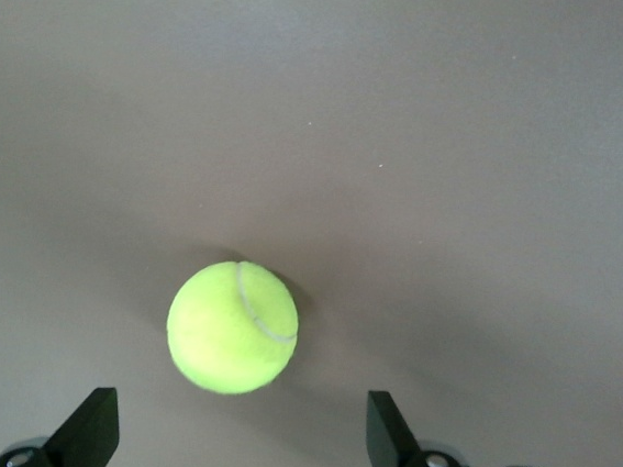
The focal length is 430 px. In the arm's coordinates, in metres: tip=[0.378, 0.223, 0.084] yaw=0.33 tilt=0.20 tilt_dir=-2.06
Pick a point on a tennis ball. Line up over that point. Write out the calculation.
Tennis ball: at (233, 318)
Where the gripper would land: (257, 367)
Error right in the image ≈ -0.010 m
Error up in the image ≈ 0.023 m
Image right, in the arm's axes = (cos(yaw), sin(yaw)) = (cos(0.33), sin(0.33)) = (0.946, 0.324)
Image up, in the arm's axes = (-sin(yaw), cos(yaw)) = (-0.324, 0.946)
Move = error right × image right + error up × image up = -0.010 × (0.946, 0.324) + 0.023 × (-0.324, 0.946) = (-0.017, 0.019) m
Target = tip + move = (0.378, 0.223) + (-0.017, 0.019) = (0.361, 0.242) m
Distance to move = √((-0.017)² + 0.019²) = 0.025 m
Lined up already (within 0.02 m)? 0.025 ≥ 0.02, so no
